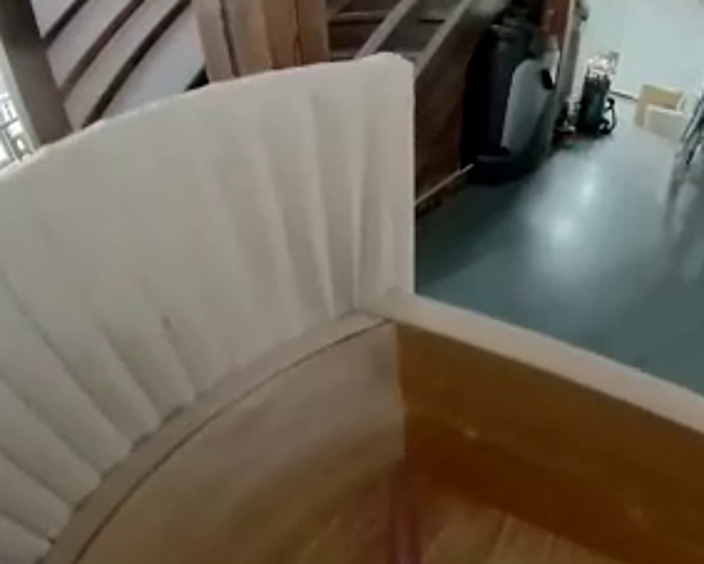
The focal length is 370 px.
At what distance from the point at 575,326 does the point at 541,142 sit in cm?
128.5

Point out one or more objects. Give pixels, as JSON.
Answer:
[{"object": "drawer", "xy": [653, 500]}]

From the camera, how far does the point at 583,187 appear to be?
1.97 meters

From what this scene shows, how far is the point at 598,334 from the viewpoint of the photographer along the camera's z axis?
1.07 meters

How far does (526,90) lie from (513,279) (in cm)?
98.7

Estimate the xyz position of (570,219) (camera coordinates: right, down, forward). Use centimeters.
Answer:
(100.4, -34.3, 166.2)

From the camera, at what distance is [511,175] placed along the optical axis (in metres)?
1.93

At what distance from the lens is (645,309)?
45.58 inches

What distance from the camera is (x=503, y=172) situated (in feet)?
6.12

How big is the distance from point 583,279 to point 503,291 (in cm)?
35.3

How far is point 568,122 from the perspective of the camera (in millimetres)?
2708

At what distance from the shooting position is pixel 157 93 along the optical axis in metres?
1.86

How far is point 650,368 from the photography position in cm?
94.2

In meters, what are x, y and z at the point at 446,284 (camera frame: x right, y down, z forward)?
(0.322, 0.001, 1.299)
